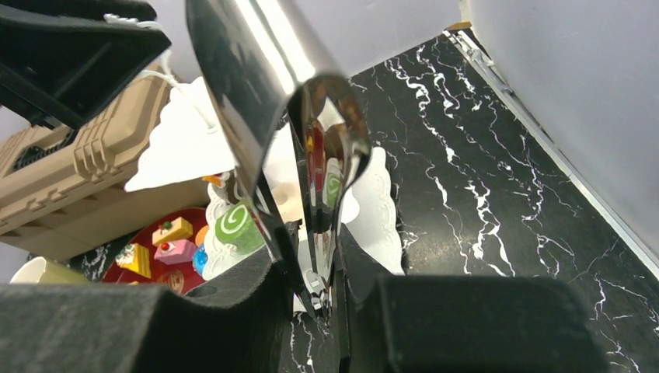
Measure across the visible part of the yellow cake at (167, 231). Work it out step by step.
True size ≈ 7.3 cm
Endpoints: (152, 235), (191, 225)
Size in pixels = √((191 - 152)² + (235 - 225)²) = 40 px
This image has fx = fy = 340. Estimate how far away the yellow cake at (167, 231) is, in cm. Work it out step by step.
Depth = focal length × true size / size in pixels = 340 × 7.3 / 40 = 62.0 cm
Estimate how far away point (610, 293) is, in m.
0.34
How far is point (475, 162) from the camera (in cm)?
48.8
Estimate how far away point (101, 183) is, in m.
0.54
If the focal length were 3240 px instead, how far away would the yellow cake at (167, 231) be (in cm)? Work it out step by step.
Depth = focal length × true size / size in pixels = 3240 × 7.3 / 40 = 591.3 cm
